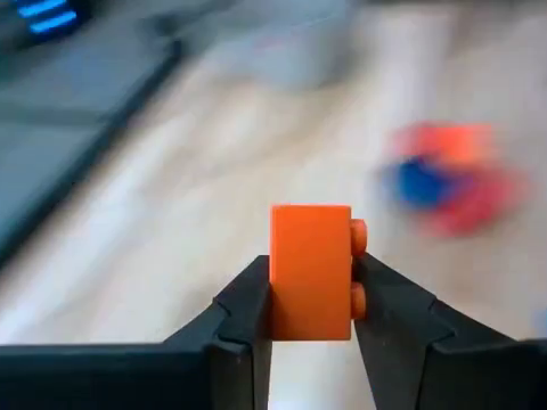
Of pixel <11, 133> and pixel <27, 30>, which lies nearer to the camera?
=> pixel <11, 133>
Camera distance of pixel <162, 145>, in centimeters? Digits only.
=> 42.6
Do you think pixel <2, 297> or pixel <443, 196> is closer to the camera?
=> pixel <443, 196>
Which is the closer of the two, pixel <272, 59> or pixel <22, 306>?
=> pixel <22, 306>
